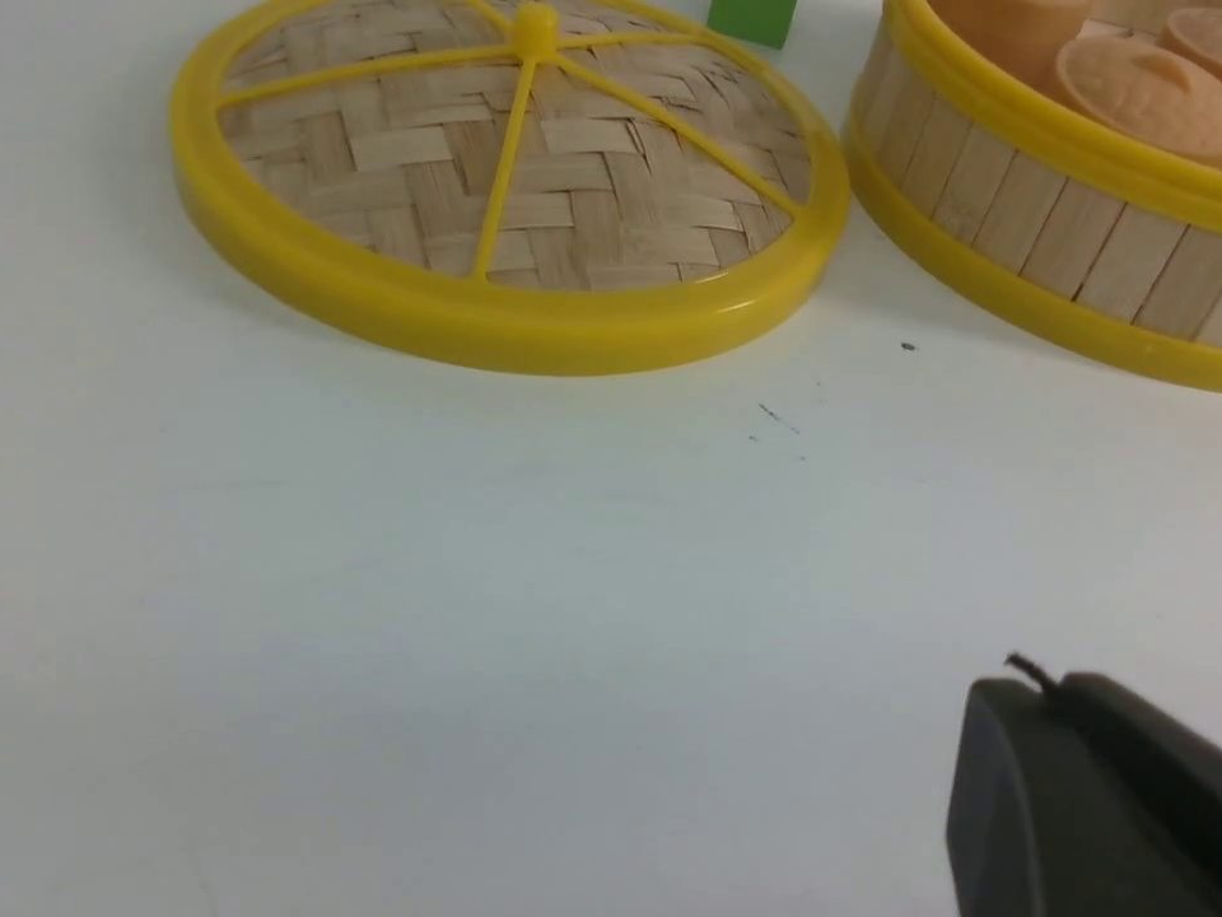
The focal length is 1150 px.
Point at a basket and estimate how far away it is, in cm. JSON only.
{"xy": [1108, 254], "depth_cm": 34.7}
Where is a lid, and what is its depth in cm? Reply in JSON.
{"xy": [511, 191], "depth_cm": 32.7}
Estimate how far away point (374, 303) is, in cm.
30.7
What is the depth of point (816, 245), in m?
0.356
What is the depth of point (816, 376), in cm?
33.7
